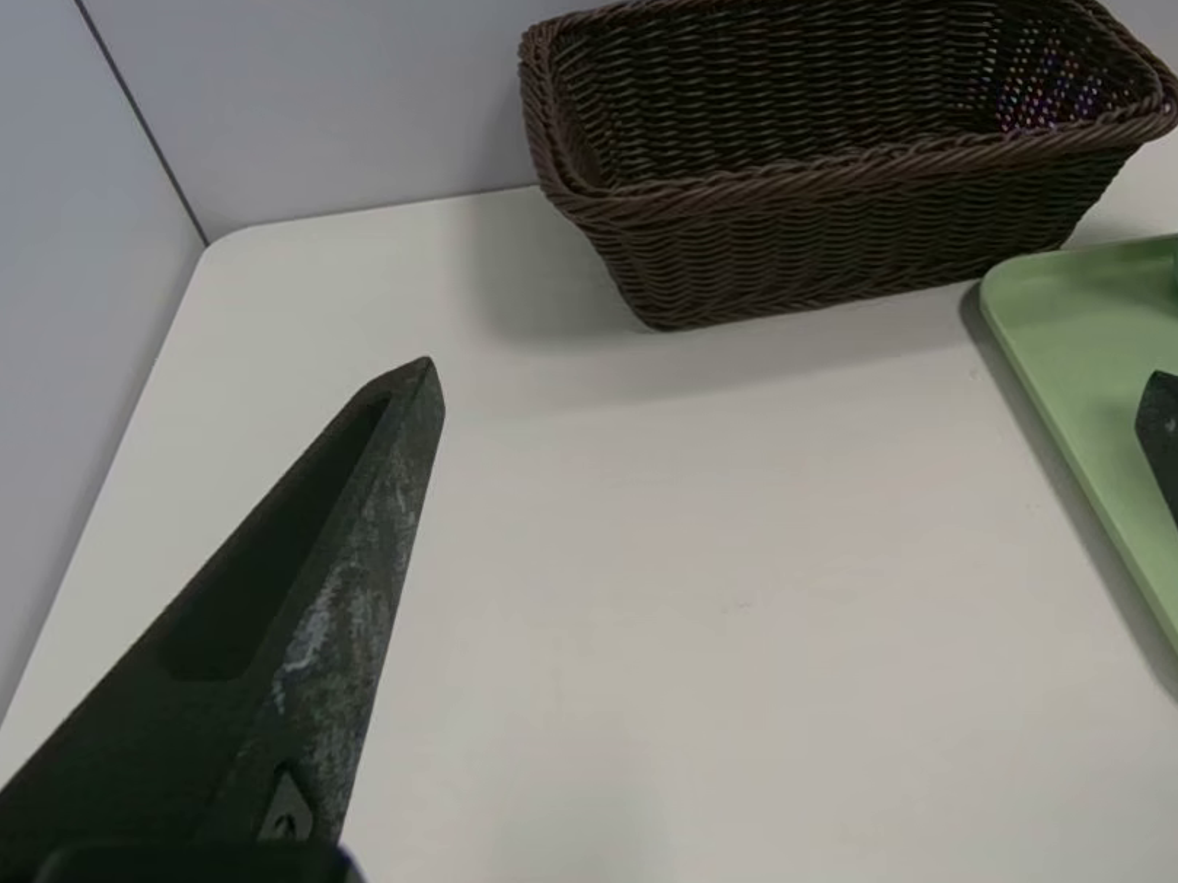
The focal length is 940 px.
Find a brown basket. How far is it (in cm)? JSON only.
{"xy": [953, 150], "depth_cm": 39.7}
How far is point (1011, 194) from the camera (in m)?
0.434
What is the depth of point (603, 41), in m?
0.517
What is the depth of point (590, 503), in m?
0.402
